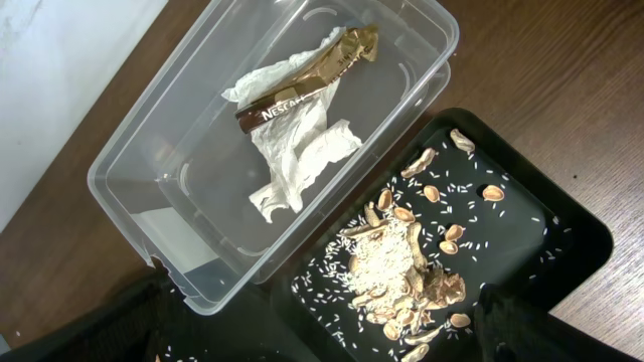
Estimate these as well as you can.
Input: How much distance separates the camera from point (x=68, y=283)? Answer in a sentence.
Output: Along the camera's viewing axis, point (x=68, y=283) is 443 mm out.
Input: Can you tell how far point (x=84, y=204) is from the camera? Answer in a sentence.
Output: Point (x=84, y=204) appears at a camera distance of 439 mm.
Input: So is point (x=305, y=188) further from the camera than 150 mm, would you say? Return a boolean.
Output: True
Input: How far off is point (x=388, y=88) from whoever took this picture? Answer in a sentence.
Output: From where the picture was taken, point (x=388, y=88) is about 344 mm away.
